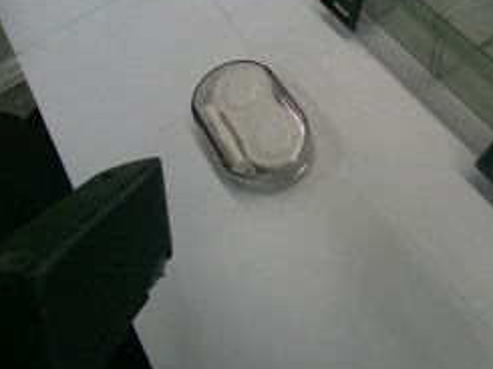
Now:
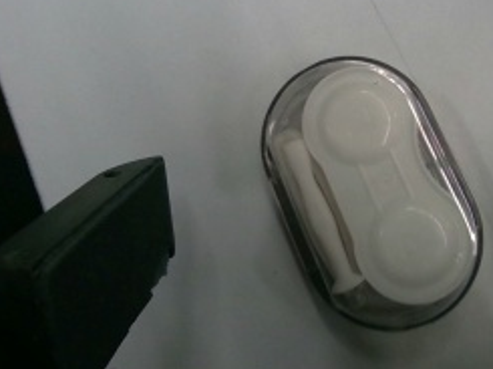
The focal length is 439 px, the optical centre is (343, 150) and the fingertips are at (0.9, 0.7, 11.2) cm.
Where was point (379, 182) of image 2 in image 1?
[254, 114]
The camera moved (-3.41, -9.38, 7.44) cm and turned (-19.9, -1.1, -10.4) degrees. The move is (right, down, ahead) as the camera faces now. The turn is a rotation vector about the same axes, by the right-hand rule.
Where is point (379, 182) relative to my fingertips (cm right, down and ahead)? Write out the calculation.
Match in image 1: (254, 114)
Lens distortion: small
Corrected for the turn = (254, 114) rotated by (19.9, 1.1, 10.4) degrees = (278, -67)
Shift in y = -67 - 182 = -249 px
Pixels from centre = -67 - 150 = -217 px
Depth = (focal length · move down - pixels from centre · move ahead) / shift = (439 · (-9.38) - (-217) · 7.44) / (-249) = (-4117.82 - (-1614.48)) / (-249) = -2503.34 / (-249) = 10.1 cm
Right of the camera = (x - centre x) · depth / focal length = (379 - 343) · 10.1 / 439 = 0.8 cm
Down from the camera = (y - centre y) · depth / focal length = (182 - 150) · 10.1 / 439 = 0.7 cm
From the fingertips = (right, down, depth) - fingertips = (0.8, 0.7, 10.1) - (0.9, 0.7, 11.2) = (-0.1, 0.0, -1.1) cm
Between the fingers? yes
